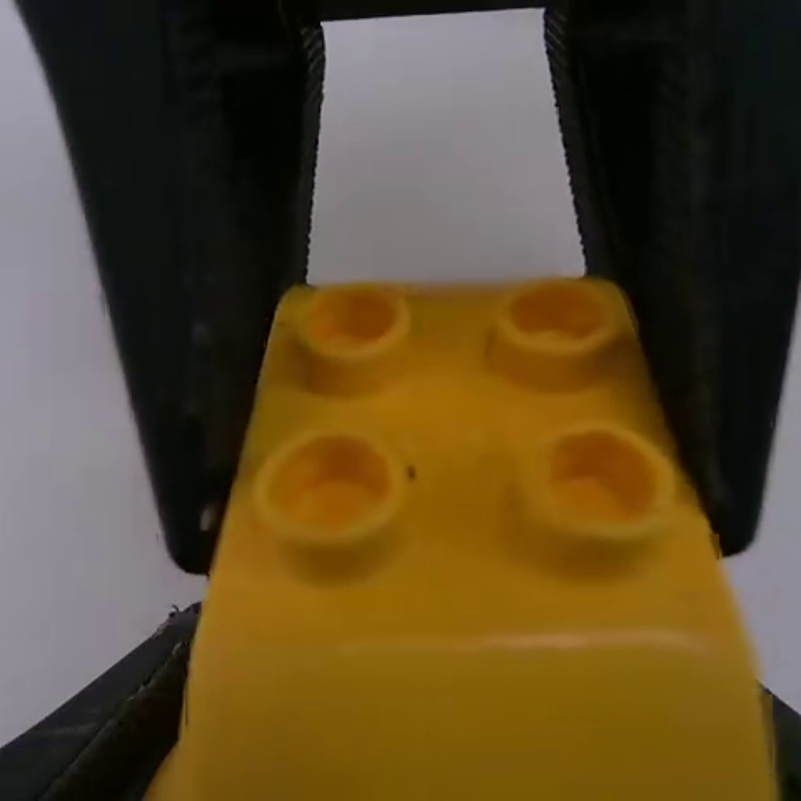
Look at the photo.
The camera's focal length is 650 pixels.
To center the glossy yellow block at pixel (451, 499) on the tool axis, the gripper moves 0.2 cm right and 4.5 cm up.
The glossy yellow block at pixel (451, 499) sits 4.9 cm from the camera.
